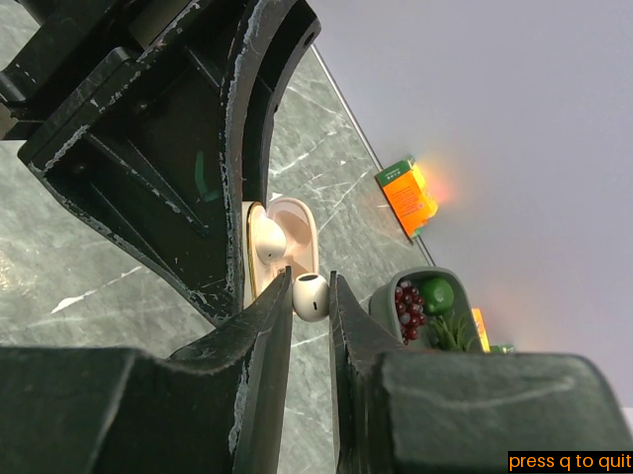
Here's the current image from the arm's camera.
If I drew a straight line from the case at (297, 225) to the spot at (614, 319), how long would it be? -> The case at (297, 225) and the spot at (614, 319) are 75.7 centimetres apart.
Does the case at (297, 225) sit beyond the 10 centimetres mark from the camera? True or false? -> true
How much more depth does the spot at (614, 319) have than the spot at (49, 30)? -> From the camera, the spot at (614, 319) is more distant than the spot at (49, 30) by 57.8 centimetres.
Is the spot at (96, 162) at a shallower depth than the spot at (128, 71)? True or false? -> false
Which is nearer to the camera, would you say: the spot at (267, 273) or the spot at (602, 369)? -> In the depth comparison of the spot at (267, 273) and the spot at (602, 369), the closer one is the spot at (267, 273).
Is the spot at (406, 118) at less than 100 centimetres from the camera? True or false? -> true
